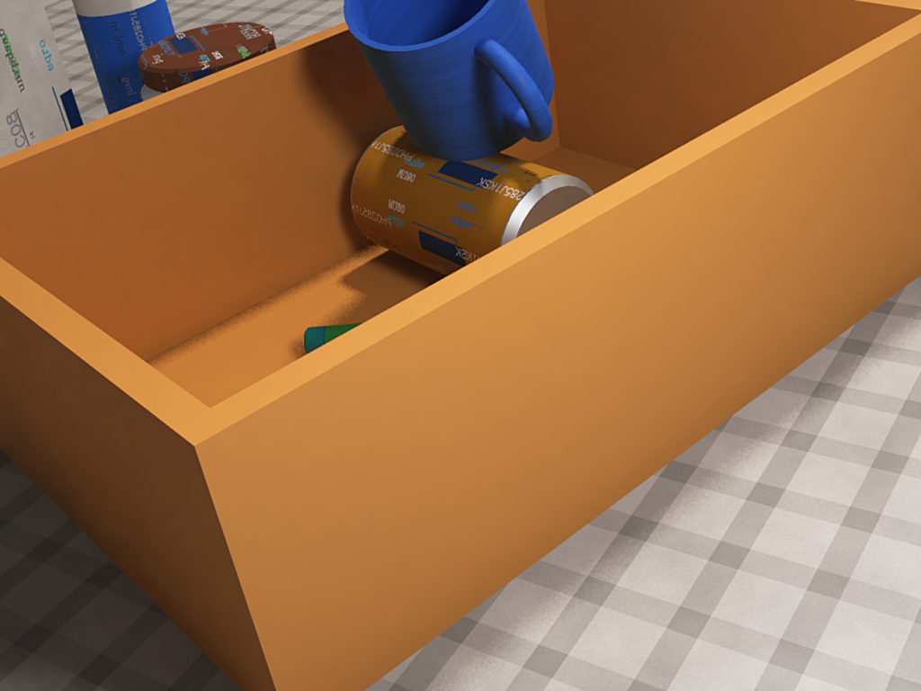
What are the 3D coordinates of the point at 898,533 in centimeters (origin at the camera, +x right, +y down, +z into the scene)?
(15.3, 6.6, 42.0)

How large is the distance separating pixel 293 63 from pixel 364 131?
5.9cm

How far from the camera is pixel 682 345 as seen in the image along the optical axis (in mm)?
450

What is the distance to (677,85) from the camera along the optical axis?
0.635 m

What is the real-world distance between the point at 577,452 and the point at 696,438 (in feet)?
0.234

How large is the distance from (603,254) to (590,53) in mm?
304

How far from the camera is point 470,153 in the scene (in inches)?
22.32

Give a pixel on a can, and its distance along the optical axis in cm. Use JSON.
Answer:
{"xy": [452, 201], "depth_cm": 56.1}

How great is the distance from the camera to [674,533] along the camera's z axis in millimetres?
436

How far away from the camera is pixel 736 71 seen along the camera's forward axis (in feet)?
1.969

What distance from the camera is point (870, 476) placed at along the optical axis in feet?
1.466

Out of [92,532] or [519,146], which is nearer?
[92,532]

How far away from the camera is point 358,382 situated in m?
0.348

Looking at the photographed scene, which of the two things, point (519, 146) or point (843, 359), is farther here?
point (519, 146)

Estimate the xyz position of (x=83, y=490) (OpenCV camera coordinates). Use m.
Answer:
(-0.142, 0.055, 0.452)

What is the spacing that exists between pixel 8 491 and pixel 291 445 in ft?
0.772

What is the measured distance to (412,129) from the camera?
0.568m

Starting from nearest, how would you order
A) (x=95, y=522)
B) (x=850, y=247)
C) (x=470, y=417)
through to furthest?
(x=470, y=417) → (x=95, y=522) → (x=850, y=247)
